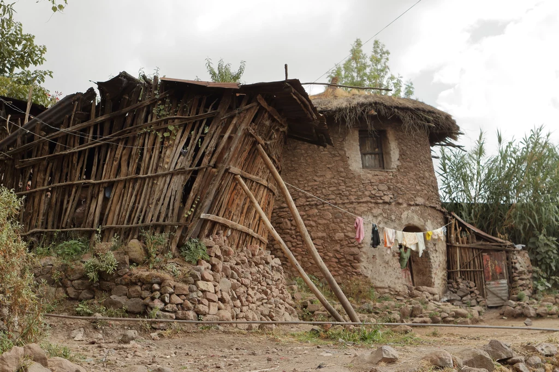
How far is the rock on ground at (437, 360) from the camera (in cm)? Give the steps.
Edges: (422, 358), (452, 358)
True size ≈ 28.0 cm
Size in the image = 452 − 422 = 30 px
Focal length ≈ 480 px
Distance from the camera = focal length × true size ÷ size in the image = 480 × 28.0 ÷ 30 = 448.0 cm
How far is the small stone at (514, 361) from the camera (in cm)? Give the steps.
Edges: (505, 362), (524, 358)
True size ≈ 20.4 cm
Size in the image = √((524 − 505)² + (362 − 358)²) = 19 px
Distance from the camera = focal length × true size ÷ size in the image = 480 × 20.4 ÷ 19 = 515.4 cm
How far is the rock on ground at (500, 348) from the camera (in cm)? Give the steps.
Edges: (490, 340), (508, 358)
True size ≈ 27.9 cm
Size in the image = √((508 − 490)² + (358 − 340)²) = 25 px
Distance from the camera = focal length × true size ÷ size in the image = 480 × 27.9 ÷ 25 = 535.7 cm
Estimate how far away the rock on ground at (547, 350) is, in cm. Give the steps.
Edges: (535, 349), (557, 349)
True size ≈ 25.6 cm
Size in the image = 557 − 535 = 22 px
Distance from the camera = focal length × true size ÷ size in the image = 480 × 25.6 ÷ 22 = 558.5 cm
